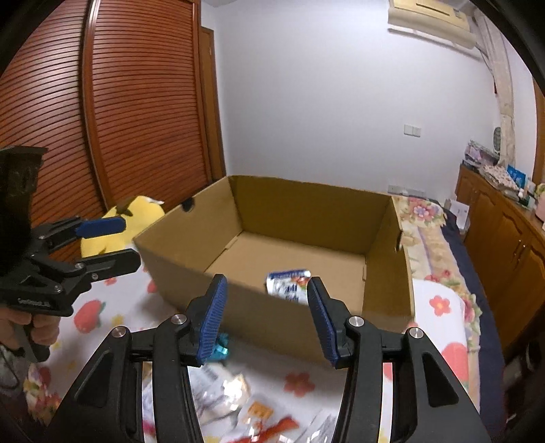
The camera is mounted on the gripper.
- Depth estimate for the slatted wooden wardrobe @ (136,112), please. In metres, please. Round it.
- 0.69 m
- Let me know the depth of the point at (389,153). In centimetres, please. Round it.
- 160 cm
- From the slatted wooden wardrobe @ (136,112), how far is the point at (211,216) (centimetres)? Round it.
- 75 cm
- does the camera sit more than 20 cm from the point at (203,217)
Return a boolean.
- true
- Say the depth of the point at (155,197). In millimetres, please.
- 905 mm
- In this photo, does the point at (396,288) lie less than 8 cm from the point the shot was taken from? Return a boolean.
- false
